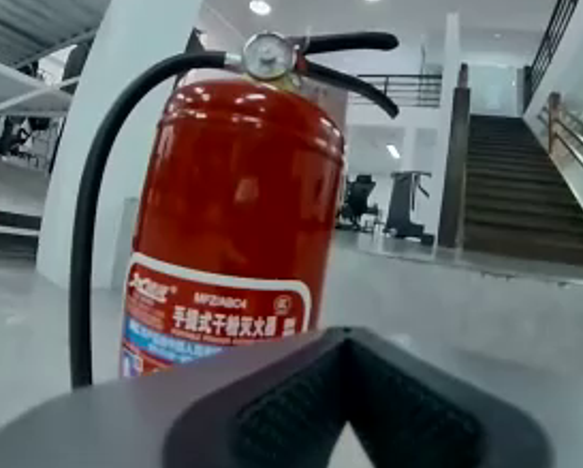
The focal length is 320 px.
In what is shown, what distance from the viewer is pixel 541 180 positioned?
278.5cm

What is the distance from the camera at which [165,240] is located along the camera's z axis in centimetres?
16.7

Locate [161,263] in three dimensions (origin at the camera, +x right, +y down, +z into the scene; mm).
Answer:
(-66, 16, 165)

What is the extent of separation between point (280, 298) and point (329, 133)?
0.323ft

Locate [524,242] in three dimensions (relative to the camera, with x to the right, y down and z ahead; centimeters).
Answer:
(170.9, 12.8, 203.3)

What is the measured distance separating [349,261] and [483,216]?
7.494ft

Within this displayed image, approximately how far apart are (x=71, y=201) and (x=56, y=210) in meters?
0.066

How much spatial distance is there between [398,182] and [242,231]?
470.4 centimetres

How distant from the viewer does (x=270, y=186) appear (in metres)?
0.165

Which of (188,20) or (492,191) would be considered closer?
(188,20)

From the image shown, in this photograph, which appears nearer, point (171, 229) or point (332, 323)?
point (171, 229)

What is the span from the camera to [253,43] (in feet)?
0.620

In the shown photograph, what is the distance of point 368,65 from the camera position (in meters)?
6.364

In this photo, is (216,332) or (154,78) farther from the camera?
(154,78)

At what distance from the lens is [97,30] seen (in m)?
1.261

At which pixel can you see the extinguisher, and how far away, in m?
(229,234), 0.162 m

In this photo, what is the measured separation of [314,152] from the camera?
175mm

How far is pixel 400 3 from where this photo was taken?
18.155 feet
